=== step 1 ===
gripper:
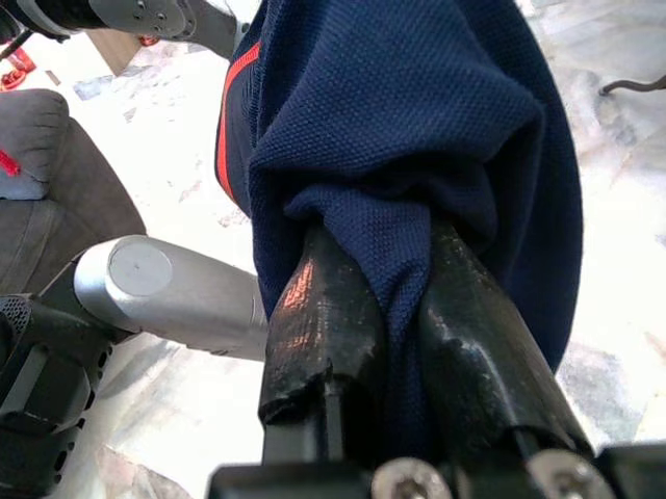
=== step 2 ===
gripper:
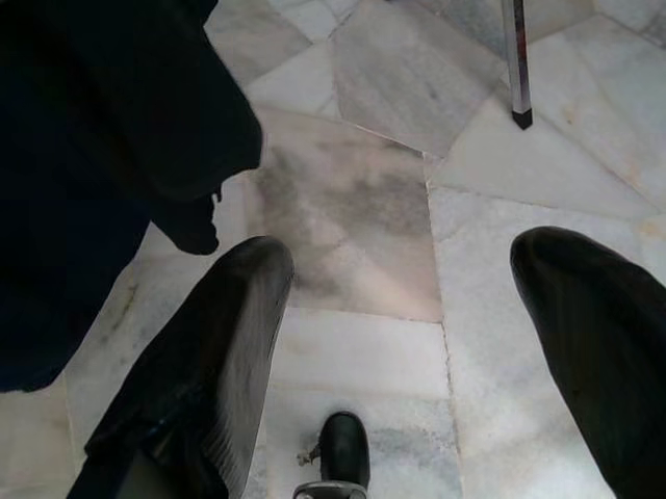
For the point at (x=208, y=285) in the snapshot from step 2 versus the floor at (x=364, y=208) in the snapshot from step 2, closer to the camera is the point at (x=208, y=285) in the snapshot from step 2.
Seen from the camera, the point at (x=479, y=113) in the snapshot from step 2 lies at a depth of 73.0 centimetres.
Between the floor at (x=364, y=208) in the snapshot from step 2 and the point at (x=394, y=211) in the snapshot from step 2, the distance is 5.0 centimetres.
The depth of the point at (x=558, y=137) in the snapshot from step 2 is 71.4 centimetres.
